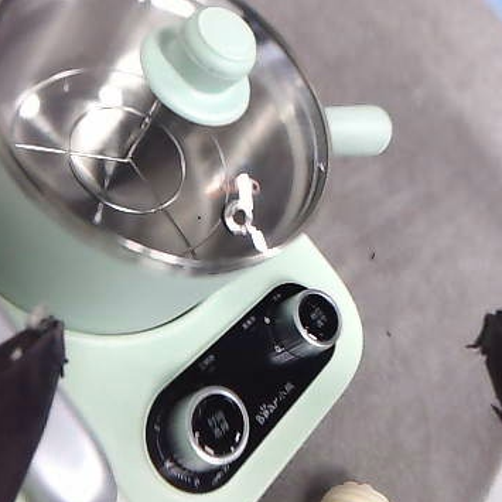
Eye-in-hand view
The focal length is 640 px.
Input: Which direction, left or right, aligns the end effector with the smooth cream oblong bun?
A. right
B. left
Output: A
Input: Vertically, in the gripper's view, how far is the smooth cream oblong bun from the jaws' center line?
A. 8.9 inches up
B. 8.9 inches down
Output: B
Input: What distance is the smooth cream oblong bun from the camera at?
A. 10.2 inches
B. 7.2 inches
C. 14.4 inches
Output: C
